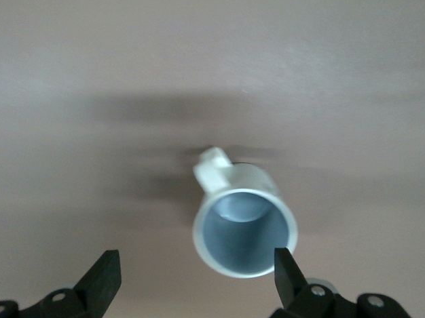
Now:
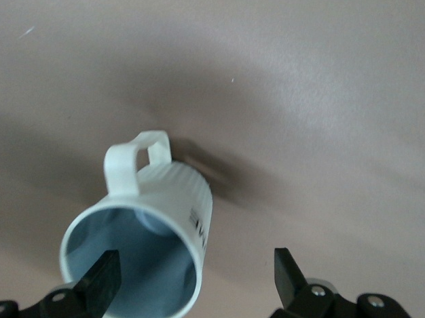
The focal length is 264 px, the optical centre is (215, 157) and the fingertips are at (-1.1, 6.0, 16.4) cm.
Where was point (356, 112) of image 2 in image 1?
[339, 69]
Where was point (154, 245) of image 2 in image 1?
[248, 228]
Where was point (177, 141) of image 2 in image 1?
[227, 149]
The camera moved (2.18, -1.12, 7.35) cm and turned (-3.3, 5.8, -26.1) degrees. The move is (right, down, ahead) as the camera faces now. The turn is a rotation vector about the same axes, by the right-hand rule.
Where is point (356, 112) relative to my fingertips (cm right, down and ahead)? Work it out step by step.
Same point in image 1: (339, 69)
Lens distortion: small, but the parallax is too slight for a reliable depth
Depth by eye ≈ 20.2 cm
Right of the camera = (x - centre x) * depth / focal length = (356 - 215) * 20.2 / 264 = 10.8 cm
Down from the camera = (y - centre y) * depth / focal length = (112 - 157) * 20.2 / 264 = -3.4 cm
From the fingertips = (right, down, depth) - fingertips = (10.8, -3.4, 20.2) - (-1.1, 6.0, 16.4) = (11.9, -9.4, 3.8) cm
Would closing now pinch that exact spot? no
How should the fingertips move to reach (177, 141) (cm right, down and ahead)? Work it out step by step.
Same point in image 1: (227, 149)
Lens distortion: small
With the camera's turn undone = (227, 149) rotated by (3.3, -5.8, 26.1) degrees = (207, 134)
Disparity in x = 207 - 177 = 30 px
Pixels from centre = 207 - 215 = -8 px
Depth = (focal length * move right - pixels from centre * move ahead) / disparity = (264 * 2.18 - (-8) * 7.35) / 30 = (575.52 - (-58.8)) / 30 = 634.32 / 30 = 21.1 cm
Right of the camera = (x - centre x) * depth / focal length = (177 - 215) * 21.1 / 264 = -3.0 cm
Down from the camera = (y - centre y) * depth / focal length = (141 - 157) * 21.1 / 264 = -1.3 cm
From the fingertips = (right, down, depth) - fingertips = (-3.0, -1.3, 21.1) - (-1.1, 6.0, 16.4) = (-1.9, -7.3, 4.7) cm
Would closing now pinch that exact spot? no
